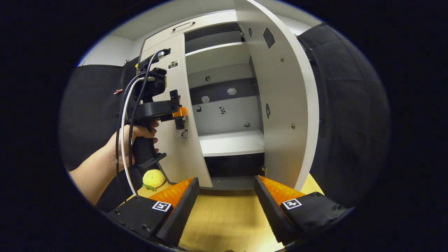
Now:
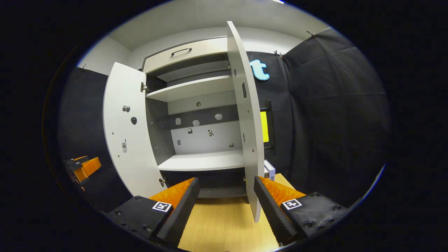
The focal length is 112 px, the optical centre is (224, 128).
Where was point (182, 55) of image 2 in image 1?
[185, 29]
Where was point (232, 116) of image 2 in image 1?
[248, 90]
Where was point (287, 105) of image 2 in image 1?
hidden
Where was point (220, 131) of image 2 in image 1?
[233, 108]
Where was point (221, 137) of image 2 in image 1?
[234, 115]
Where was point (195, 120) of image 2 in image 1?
[204, 96]
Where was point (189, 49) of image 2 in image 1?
[193, 22]
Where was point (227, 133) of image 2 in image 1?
[242, 111]
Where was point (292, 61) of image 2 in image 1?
[309, 42]
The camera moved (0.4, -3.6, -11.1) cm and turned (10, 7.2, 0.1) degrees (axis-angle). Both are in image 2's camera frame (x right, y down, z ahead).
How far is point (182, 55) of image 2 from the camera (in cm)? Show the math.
Same point in image 1: (185, 29)
Lens distortion: too large to triangulate
Depth by eye ≈ 44.8 cm
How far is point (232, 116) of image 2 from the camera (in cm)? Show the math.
Same point in image 1: (248, 90)
Lens distortion: too large to triangulate
Depth by eye ≈ 74.9 cm
